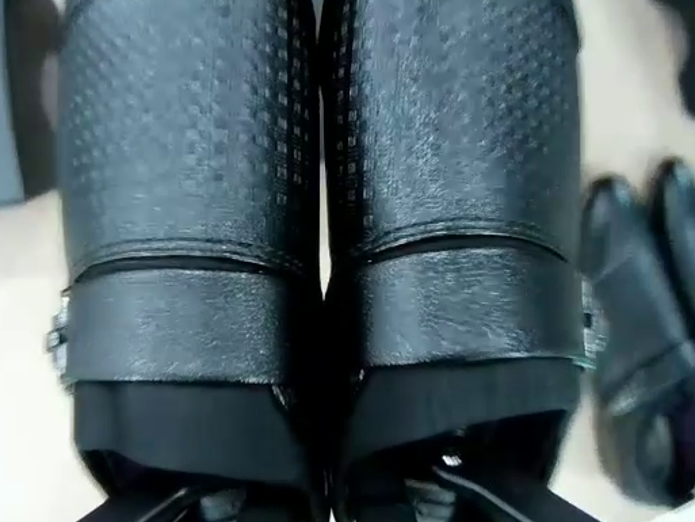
- Please determine whether the spot at 626,57 is closer to the camera than the spot at 244,49.
1: Yes 2: No
- 2
- Compute the depth of the spot at 90,50 in camera coordinates.
1: 5.7 centimeters 2: 10.2 centimeters
- 2
- What's the z-distance of the spot at 422,223 from the camera?
1: 17.0 centimeters 2: 10.5 centimeters 3: 6.5 centimeters
- 2
- The spot at 244,49 is how far from the spot at 626,57?
1: 10.5 centimeters 2: 20.9 centimeters 3: 83.0 centimeters 4: 41.6 centimeters
- 4
- Is the spot at 365,201 more distant from the camera than 7 centimeters?
1: Yes 2: No
- 1
